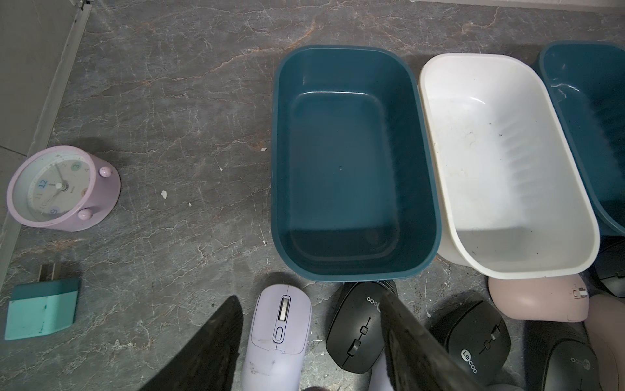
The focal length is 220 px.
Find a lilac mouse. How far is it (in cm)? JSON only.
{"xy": [283, 312], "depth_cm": 21.4}
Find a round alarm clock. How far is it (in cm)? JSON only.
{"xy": [63, 186], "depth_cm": 23.5}
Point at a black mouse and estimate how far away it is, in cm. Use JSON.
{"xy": [472, 333], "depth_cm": 22.5}
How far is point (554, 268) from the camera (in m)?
0.211
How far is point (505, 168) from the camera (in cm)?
30.0
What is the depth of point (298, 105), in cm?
30.5
